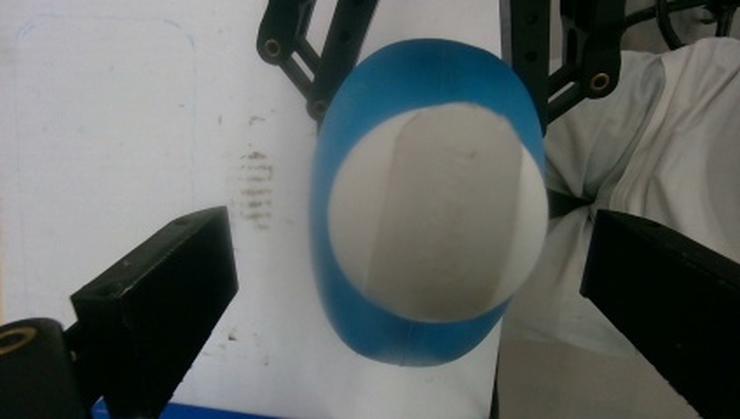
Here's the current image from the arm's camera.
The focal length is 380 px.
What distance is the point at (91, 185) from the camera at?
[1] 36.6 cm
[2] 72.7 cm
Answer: 1
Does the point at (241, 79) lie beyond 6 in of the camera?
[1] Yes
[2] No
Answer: 1
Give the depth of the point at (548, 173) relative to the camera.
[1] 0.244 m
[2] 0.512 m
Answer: 2
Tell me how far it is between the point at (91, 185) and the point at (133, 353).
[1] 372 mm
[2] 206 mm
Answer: 1
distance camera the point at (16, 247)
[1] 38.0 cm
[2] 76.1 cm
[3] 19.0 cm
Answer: 1
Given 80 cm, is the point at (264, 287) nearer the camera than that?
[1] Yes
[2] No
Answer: 1
